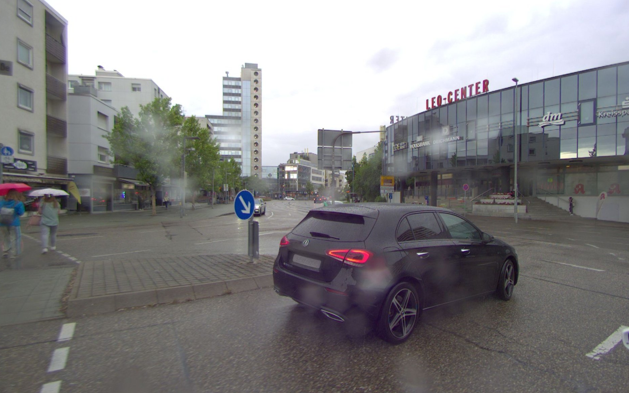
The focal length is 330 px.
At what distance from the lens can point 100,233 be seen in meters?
12.5

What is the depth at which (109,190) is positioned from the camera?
30.3m

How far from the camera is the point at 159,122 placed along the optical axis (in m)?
25.4

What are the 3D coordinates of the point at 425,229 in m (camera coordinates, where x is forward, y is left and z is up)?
(3.95, -1.33, -0.38)

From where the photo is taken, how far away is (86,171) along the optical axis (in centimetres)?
2667

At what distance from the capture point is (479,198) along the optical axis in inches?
1374

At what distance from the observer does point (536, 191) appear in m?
34.3

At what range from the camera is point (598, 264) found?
8.27 m

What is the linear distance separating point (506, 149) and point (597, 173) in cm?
3701

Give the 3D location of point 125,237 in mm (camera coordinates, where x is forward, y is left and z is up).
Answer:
(11139, 6330, -1327)

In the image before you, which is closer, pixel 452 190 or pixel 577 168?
pixel 577 168

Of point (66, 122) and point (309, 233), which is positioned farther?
point (66, 122)

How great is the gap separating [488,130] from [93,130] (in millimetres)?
35977

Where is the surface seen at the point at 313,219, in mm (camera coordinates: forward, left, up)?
(3432, 4, -233)

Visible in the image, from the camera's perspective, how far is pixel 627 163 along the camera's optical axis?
2921 cm

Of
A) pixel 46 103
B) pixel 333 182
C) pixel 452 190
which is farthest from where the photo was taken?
pixel 452 190

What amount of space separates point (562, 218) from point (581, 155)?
5484 millimetres

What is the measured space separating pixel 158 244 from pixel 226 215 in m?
4.71

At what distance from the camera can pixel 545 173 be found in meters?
33.8

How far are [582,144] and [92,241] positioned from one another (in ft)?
112

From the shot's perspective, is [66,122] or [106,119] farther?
[106,119]

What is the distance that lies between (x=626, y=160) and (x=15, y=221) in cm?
4107

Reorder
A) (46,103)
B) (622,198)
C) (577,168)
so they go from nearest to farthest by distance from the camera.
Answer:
1. (46,103)
2. (622,198)
3. (577,168)
